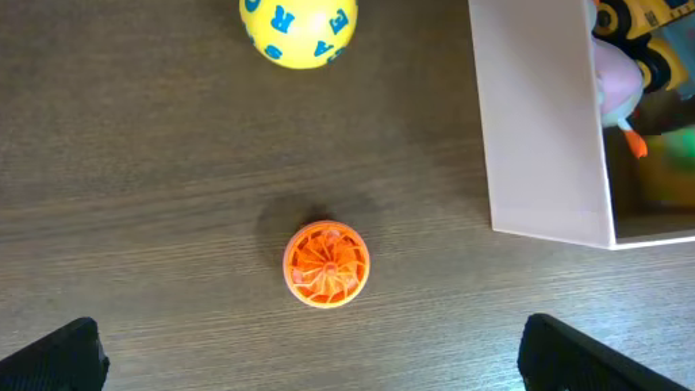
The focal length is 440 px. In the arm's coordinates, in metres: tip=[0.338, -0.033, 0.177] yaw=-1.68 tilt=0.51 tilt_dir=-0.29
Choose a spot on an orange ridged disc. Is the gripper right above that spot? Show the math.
Orange ridged disc: pixel (325, 264)
Going straight down, the gripper lands at: (286, 255)
Gap right in the image: about 0.023 m
Gap up in the image: about -0.005 m
Image right, in the arm's axes = (cos(yaw), sin(yaw)) = (cos(-1.68), sin(-1.68)) = (-0.109, -0.994)
Image up, in the arm's axes = (-sin(yaw), cos(yaw)) = (0.994, -0.109)
Move = gap right * image right + gap up * image up = 0.023 * (-0.109, -0.994) + (-0.005) * (0.994, -0.109) = (-0.007, -0.022) m
New position = tip + move = (0.338, -0.033) + (-0.007, -0.022) = (0.331, -0.055) m
Distance to move = sqrt((-0.007)^2 + (-0.022)^2) = 0.023 m
Lined up (within 0.02 m)? 0.023 >= 0.02, so no
